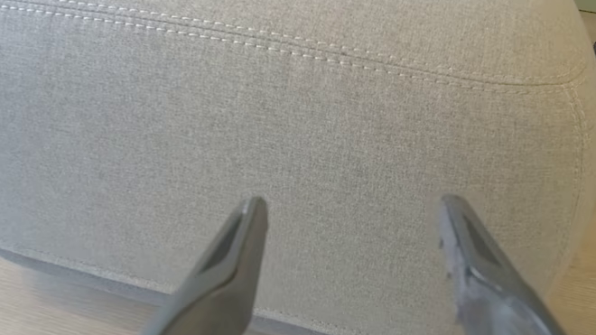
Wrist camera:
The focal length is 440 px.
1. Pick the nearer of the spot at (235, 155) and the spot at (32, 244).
spot at (235, 155)
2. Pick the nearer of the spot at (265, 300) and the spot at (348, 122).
spot at (348, 122)
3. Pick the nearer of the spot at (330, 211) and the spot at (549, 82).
spot at (549, 82)
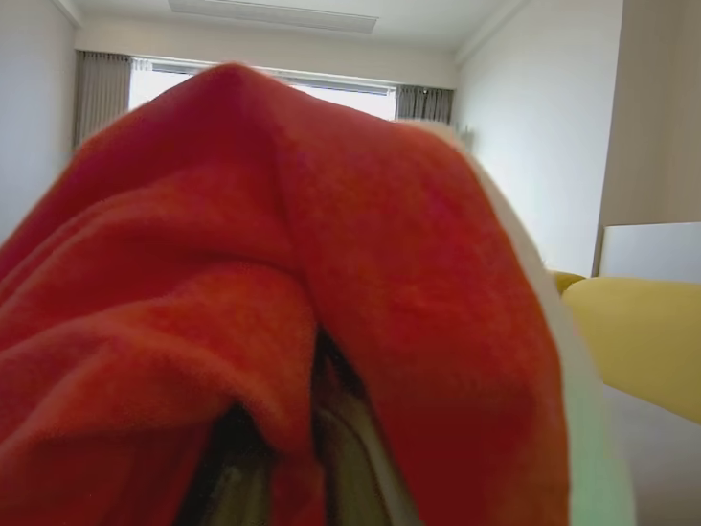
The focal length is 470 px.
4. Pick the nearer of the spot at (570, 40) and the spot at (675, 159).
spot at (675, 159)
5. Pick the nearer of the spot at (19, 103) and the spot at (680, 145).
spot at (680, 145)
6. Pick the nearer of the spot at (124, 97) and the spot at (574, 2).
spot at (574, 2)
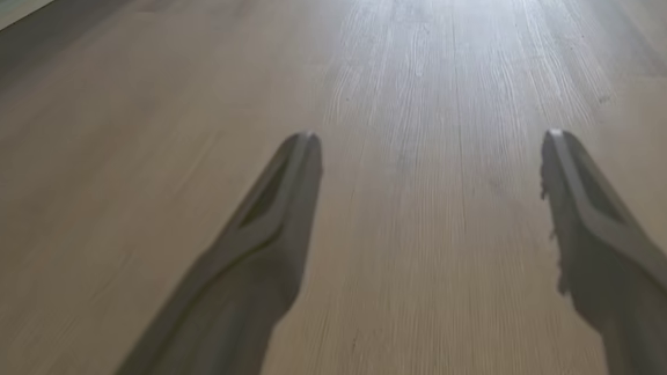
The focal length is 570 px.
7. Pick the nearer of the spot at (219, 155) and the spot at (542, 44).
spot at (219, 155)
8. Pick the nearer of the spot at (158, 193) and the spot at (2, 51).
spot at (158, 193)
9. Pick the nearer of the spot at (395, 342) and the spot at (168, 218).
spot at (395, 342)
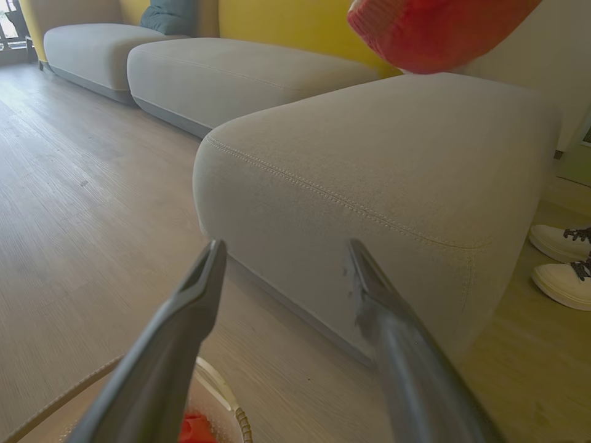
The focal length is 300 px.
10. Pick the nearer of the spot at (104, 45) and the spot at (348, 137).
spot at (348, 137)
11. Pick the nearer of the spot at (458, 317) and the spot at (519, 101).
spot at (458, 317)
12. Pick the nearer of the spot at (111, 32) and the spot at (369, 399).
spot at (369, 399)
